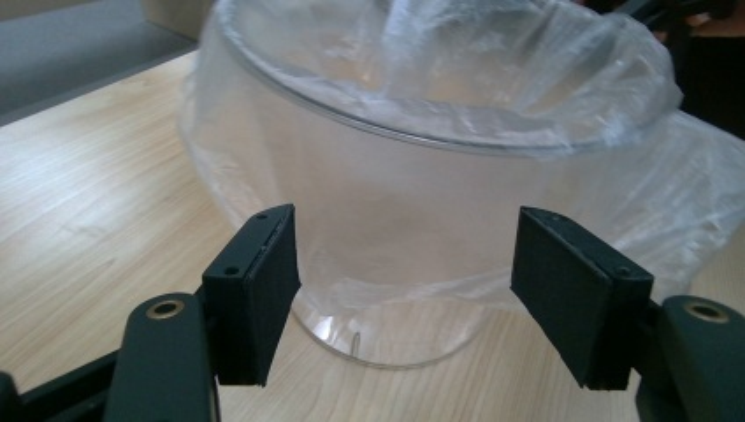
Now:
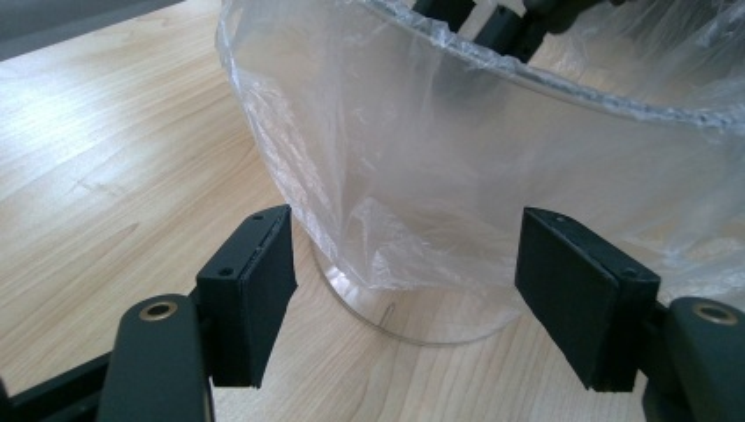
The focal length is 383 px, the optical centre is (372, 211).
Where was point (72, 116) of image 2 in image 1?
[60, 170]
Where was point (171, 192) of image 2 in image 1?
[146, 230]
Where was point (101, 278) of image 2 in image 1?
[79, 309]
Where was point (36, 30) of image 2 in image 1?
[39, 98]
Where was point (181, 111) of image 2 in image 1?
[158, 159]
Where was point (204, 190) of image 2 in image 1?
[176, 226]
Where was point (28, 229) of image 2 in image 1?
[16, 270]
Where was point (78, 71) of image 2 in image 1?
[66, 130]
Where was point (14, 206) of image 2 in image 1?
[4, 251]
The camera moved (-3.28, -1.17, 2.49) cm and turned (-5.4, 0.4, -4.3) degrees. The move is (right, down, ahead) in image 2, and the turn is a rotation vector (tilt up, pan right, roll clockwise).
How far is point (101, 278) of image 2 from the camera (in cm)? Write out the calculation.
Match in image 1: (79, 309)
Lens distortion: small
Corrected for the turn = (79, 309) rotated by (5.4, -0.4, 4.3) degrees = (75, 250)
Disparity in y = 250 - 278 = -28 px
Pixels from centre = 250 - 211 = 39 px
Depth = (focal length * move down - pixels from centre * move ahead) / disparity = (383 * (-1.17) - 39 * 2.49) / (-28) = (-448.11 - 97.11) / (-28) = -545.22 / (-28) = 19.5 cm
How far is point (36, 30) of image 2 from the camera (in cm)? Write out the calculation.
Match in image 1: (39, 98)
Lens distortion: small
Corrected for the turn = (39, 98) rotated by (5.4, -0.4, 4.3) degrees = (33, 30)
Disparity in x = 33 - 36 = -3 px, too small to triangulate
Depth by eye ~ 131.7 cm
